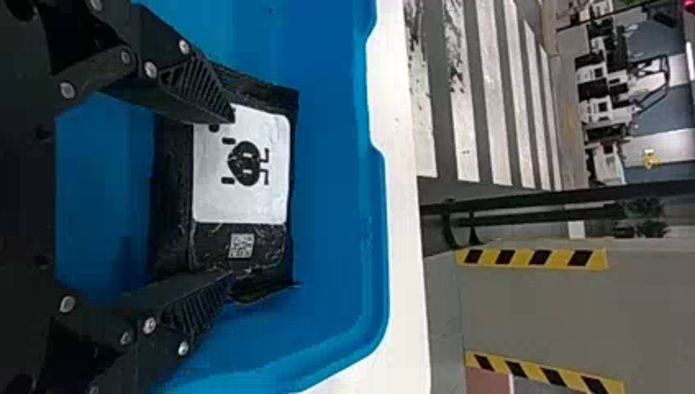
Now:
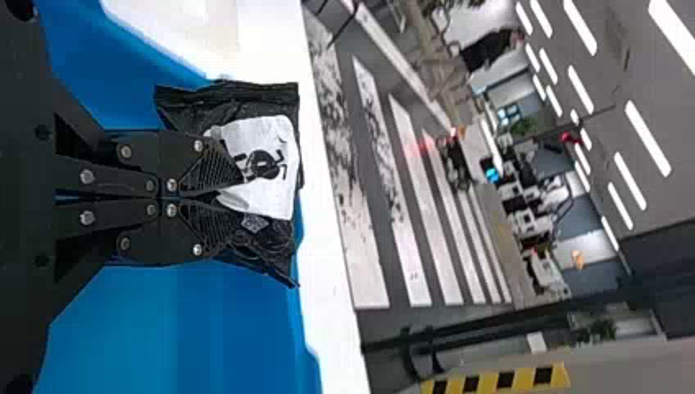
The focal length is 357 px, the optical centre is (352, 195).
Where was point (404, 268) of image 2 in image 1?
[456, 142]
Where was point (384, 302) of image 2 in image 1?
[432, 172]
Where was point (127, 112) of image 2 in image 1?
out of view
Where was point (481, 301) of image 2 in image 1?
[530, 186]
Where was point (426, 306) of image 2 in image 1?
[474, 181]
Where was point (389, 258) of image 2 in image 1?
[443, 130]
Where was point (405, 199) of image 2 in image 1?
[469, 69]
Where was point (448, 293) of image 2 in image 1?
[497, 172]
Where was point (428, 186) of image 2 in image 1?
[497, 57]
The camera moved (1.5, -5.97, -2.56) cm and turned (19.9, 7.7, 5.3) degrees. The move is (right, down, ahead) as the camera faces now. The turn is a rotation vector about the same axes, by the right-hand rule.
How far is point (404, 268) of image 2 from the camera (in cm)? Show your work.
In image 1: (456, 142)
Lens distortion: small
With the camera's turn undone = (456, 142) rotated by (-19.9, -7.7, -5.3) degrees = (406, 260)
Parallax in y = 260 - 268 = -8 px, too small to triangulate
Estimated depth: about 244.2 cm
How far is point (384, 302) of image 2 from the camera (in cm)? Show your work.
In image 1: (432, 172)
Lens distortion: small
With the camera's turn undone = (432, 172) rotated by (-19.9, -7.7, -5.3) degrees = (388, 293)
Parallax in y = 293 - 302 = -9 px, too small to triangulate
Estimated depth: about 205.2 cm
